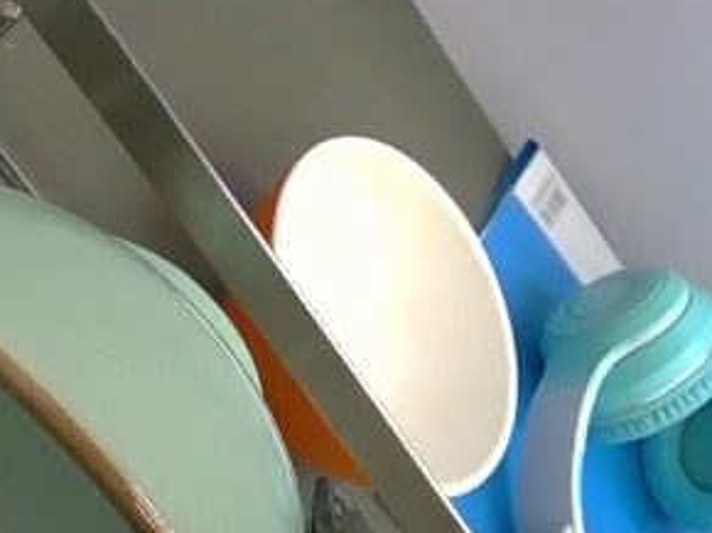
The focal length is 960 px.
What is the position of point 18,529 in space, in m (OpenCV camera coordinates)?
(-0.053, 0.041, 0.144)

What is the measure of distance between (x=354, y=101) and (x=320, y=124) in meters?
0.031

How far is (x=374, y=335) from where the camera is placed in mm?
348

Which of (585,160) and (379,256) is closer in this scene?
(379,256)

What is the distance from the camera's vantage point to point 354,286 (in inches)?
13.66

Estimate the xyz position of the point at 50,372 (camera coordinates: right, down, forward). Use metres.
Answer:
(-0.027, 0.009, 0.084)

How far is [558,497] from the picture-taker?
0.386 meters

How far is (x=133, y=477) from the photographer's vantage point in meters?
0.083

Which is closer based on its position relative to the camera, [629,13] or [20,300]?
[20,300]

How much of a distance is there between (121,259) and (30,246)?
0.014 meters

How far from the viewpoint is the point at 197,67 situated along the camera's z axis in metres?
0.356

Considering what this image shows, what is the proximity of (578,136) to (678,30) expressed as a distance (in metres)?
0.075

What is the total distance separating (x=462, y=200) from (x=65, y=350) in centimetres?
39.2

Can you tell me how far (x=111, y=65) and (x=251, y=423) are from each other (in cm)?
8.8

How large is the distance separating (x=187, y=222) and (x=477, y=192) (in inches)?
12.35

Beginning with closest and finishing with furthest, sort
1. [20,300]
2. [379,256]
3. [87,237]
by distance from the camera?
[20,300], [87,237], [379,256]

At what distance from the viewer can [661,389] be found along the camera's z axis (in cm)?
41.4

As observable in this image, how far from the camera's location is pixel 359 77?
43.7 cm

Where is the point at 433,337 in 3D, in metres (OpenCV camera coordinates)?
(0.027, 0.026, 0.350)

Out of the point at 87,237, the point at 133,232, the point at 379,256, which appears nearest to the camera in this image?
the point at 87,237

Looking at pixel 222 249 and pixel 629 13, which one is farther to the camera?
pixel 629 13

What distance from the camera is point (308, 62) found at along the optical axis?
41.0 centimetres

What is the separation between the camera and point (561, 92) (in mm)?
543
